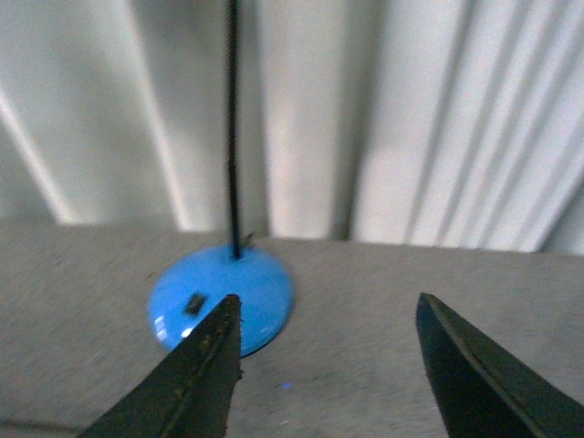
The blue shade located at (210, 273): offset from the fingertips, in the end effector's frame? left by 90 mm; down by 154 mm; forward by 212 mm
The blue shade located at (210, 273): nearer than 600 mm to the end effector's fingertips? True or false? true
